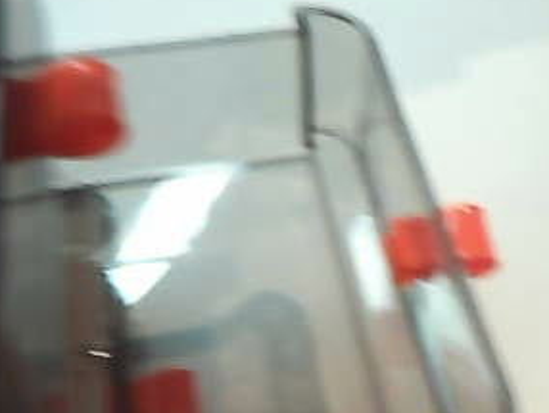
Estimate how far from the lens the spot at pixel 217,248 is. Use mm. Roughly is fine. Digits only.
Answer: 292
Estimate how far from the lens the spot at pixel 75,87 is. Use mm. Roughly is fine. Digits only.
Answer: 149
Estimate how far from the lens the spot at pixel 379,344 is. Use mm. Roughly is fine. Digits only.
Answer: 263
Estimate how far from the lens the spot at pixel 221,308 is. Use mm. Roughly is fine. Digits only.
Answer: 276
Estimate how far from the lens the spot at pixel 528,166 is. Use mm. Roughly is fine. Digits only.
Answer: 309
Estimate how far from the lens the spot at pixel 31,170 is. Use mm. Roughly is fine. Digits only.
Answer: 159
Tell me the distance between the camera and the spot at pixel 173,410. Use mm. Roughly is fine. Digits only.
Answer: 242
